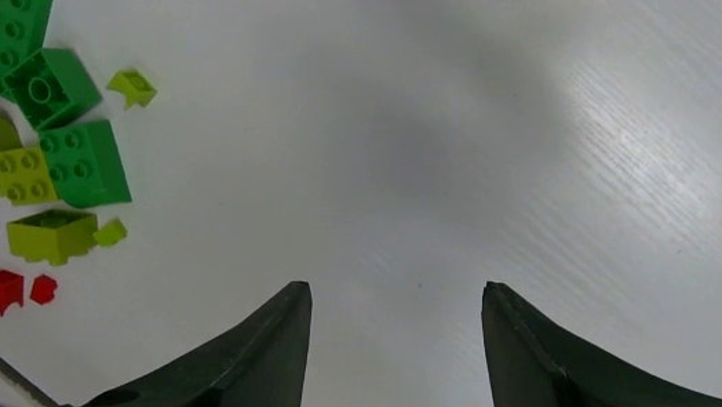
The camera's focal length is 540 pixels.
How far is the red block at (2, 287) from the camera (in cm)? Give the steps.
Actual span ≈ 2.8 cm
Edges: (2, 269), (2, 315)
Span in pixels = 315 - 269 = 46 px
Distance = focal length · actual span / span in pixels = 540 · 2.8 / 46 = 32.9 cm
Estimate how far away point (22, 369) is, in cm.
36.1
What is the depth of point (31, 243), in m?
0.29
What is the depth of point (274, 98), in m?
0.28
